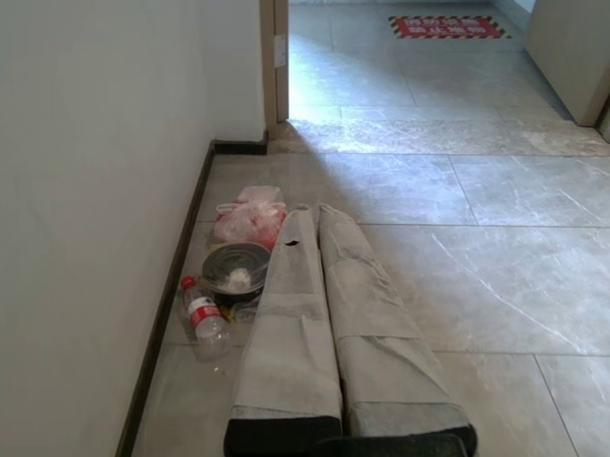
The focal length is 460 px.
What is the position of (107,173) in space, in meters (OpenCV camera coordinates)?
(-0.310, -0.086, 0.699)

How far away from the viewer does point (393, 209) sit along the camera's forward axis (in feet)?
4.32

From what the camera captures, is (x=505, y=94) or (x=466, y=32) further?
(x=466, y=32)

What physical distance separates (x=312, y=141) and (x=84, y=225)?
3.575 ft

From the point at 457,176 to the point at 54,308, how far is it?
1.23 m

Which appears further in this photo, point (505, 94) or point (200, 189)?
point (505, 94)

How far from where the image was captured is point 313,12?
9.445 ft

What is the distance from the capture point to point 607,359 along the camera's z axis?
0.95 m

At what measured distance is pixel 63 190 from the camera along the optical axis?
565 millimetres

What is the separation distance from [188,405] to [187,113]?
73.2 centimetres

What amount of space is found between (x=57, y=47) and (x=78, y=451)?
0.53m

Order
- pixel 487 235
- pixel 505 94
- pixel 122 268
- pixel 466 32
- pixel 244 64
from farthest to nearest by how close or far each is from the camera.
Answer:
1. pixel 466 32
2. pixel 505 94
3. pixel 244 64
4. pixel 487 235
5. pixel 122 268

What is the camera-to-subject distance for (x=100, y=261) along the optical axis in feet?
2.22

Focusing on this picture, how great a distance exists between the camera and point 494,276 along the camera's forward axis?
3.679 ft

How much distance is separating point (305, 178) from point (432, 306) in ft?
1.92

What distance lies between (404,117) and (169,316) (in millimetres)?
1198

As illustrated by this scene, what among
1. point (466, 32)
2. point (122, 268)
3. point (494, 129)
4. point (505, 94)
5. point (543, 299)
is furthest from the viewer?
point (466, 32)

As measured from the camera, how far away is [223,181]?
1.41m

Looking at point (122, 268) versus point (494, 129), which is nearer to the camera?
point (122, 268)

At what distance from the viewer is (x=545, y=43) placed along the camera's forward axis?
6.764 ft

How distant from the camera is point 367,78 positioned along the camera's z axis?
2.08 m

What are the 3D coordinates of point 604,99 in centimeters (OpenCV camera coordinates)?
(101.5, -43.8, 163.9)

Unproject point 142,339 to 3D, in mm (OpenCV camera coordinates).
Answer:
(-314, 213, 855)
